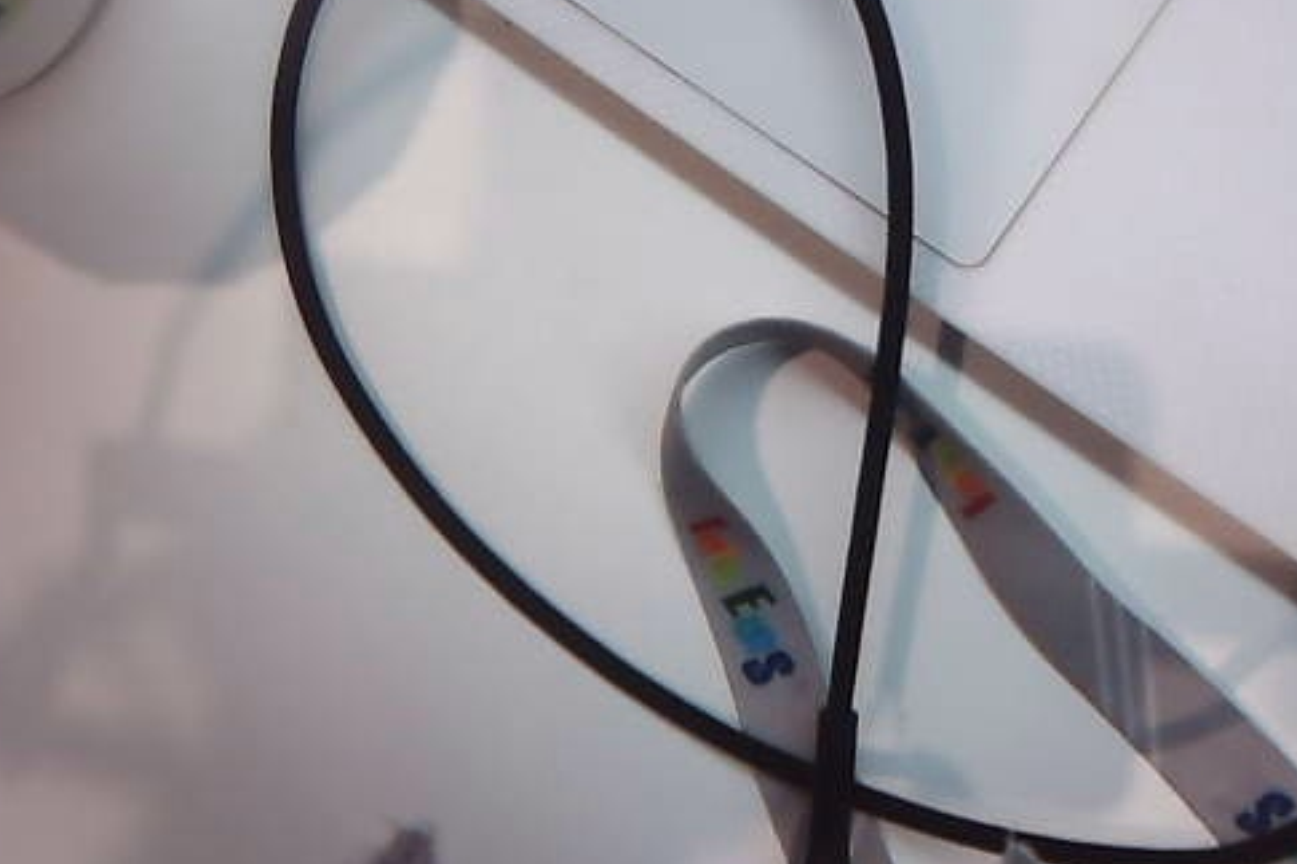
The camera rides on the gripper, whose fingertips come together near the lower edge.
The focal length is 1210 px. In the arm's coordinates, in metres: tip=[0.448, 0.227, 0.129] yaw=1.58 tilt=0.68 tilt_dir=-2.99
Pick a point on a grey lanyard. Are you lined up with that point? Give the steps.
Grey lanyard: at (734, 597)
Where the gripper would land if lowered vertically: (833, 710)
Gap right in the image ≈ -0.015 m
Gap up in the image ≈ 0.015 m
Image right, in the arm's axes = (cos(yaw), sin(yaw)) = (cos(1.58), sin(1.58)) = (-0.009, 1.000)
Image up, in the arm's axes = (-sin(yaw), cos(yaw)) = (-1.000, -0.009)
Move = gap right × image right + gap up × image up = -0.015 × (-0.009, 1.000) + 0.015 × (-1.000, -0.009) = (-0.015, -0.015) m
Goal = tip + move = (0.448, 0.227) + (-0.015, -0.015) = (0.433, 0.212) m
Length of the move = √((-0.015)² + (-0.015)²) = 0.021 m
Lined up (within 0.02 m)? 0.021 ≥ 0.02, so no
